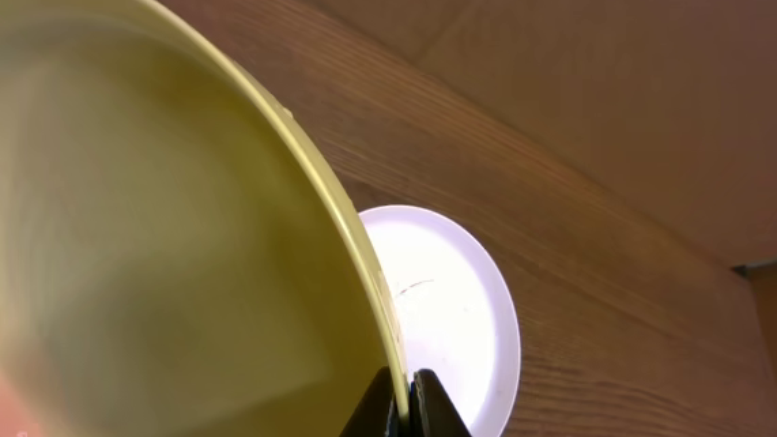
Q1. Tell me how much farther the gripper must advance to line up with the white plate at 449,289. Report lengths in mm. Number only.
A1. 213

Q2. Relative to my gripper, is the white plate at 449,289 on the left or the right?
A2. right

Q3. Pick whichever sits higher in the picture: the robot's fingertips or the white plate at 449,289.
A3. the white plate at 449,289

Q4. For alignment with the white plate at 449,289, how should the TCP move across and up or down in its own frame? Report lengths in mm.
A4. right: 33; down: 106

